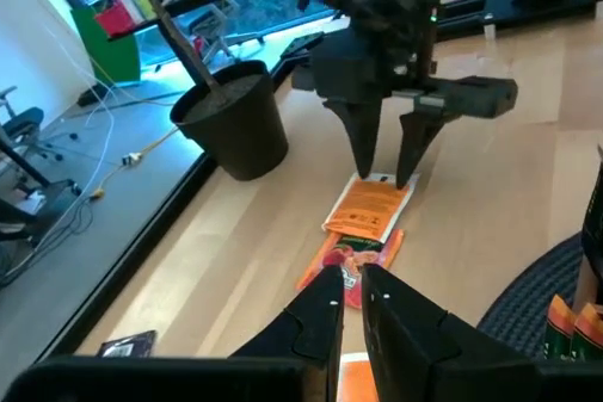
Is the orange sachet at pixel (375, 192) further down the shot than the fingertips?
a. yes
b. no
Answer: b. no
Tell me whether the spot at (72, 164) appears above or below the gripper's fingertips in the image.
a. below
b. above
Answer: b. above
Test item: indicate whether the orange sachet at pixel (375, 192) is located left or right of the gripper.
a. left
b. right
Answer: b. right
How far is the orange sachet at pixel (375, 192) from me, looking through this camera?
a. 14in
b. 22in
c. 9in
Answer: a. 14in
